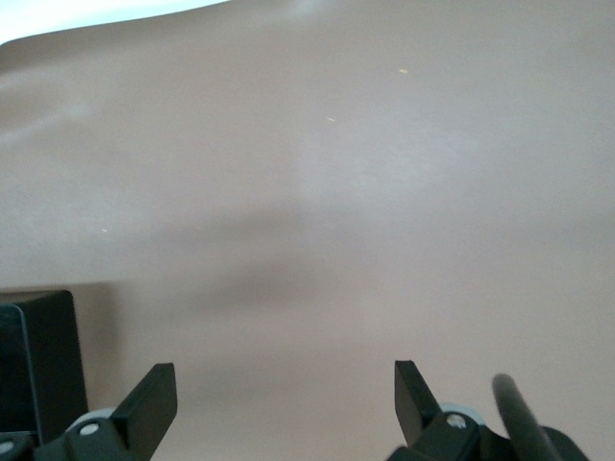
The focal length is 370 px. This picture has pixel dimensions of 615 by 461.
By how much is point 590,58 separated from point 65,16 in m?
0.708

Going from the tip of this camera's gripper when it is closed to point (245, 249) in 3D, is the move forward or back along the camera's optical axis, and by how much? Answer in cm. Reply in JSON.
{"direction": "forward", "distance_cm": 36.8}

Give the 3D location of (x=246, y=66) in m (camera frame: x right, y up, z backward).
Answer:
(-0.087, 0.226, -0.505)

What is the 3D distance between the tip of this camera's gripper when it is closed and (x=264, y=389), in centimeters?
43.0

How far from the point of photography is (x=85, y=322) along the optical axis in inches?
21.80

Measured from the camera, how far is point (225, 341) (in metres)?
0.548

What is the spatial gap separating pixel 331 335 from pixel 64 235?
0.417 metres

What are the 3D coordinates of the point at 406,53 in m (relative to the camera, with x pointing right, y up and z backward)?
(0.129, 0.238, -0.493)

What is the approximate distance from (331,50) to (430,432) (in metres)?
0.496

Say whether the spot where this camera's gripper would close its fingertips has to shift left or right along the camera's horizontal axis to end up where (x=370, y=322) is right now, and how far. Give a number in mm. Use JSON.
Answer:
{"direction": "right", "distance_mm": 98}

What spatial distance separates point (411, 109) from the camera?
50.0 centimetres

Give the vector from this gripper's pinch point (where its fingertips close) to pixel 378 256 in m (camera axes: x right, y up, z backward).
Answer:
(0.107, 0.025, -0.360)

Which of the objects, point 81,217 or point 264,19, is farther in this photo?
point 81,217

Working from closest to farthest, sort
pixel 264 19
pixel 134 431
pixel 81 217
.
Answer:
pixel 134 431
pixel 264 19
pixel 81 217

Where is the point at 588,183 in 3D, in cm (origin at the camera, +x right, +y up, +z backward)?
(37.8, 6.5, -49.9)

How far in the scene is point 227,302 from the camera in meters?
0.542

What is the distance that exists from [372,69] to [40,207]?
514 millimetres

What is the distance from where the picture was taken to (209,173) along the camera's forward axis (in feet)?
1.716

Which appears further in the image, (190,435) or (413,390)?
(190,435)

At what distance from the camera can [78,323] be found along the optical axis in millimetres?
553

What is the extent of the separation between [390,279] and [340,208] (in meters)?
0.122

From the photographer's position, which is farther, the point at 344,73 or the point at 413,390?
the point at 344,73

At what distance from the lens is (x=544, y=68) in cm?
48.6

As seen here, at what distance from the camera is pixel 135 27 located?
0.507 metres

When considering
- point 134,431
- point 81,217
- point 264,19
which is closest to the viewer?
point 134,431

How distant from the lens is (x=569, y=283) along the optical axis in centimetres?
51.4

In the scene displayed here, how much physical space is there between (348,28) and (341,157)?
17.0 cm
